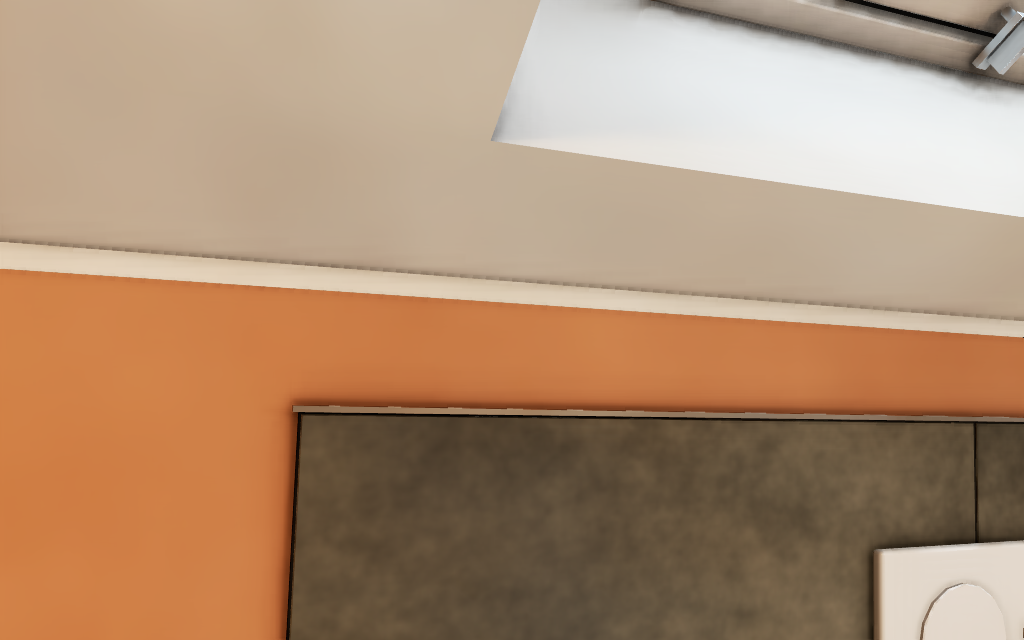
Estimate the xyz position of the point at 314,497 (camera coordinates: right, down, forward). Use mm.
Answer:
(-129, 116, 486)

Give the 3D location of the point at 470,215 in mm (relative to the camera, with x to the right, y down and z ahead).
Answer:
(-27, -69, 489)

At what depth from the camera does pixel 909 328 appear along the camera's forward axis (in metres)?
0.679

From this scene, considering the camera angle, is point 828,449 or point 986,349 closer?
point 828,449

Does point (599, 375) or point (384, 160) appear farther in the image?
point (599, 375)

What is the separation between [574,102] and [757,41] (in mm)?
243

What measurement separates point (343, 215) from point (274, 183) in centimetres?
4.8

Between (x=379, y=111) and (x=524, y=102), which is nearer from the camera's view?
(x=379, y=111)

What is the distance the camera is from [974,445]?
0.687 meters

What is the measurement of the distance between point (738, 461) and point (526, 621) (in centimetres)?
21.1

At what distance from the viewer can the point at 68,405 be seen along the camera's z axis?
45.0 cm

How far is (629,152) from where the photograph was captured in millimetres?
478

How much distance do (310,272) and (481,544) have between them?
0.732 feet

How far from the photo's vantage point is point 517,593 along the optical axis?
0.528 m

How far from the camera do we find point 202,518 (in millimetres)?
472

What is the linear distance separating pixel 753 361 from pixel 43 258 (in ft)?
1.709

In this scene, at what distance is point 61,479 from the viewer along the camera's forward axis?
0.447 m

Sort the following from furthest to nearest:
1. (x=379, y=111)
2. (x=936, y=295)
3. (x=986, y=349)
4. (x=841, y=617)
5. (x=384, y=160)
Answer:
(x=986, y=349) > (x=936, y=295) > (x=841, y=617) > (x=384, y=160) > (x=379, y=111)

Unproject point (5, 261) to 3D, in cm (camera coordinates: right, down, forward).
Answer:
(-30.3, -3.5, 44.3)

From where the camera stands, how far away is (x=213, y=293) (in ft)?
1.581

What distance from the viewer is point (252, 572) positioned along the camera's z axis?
1.573 ft

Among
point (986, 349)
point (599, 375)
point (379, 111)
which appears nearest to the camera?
point (379, 111)

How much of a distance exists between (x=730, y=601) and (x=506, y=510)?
0.674 ft
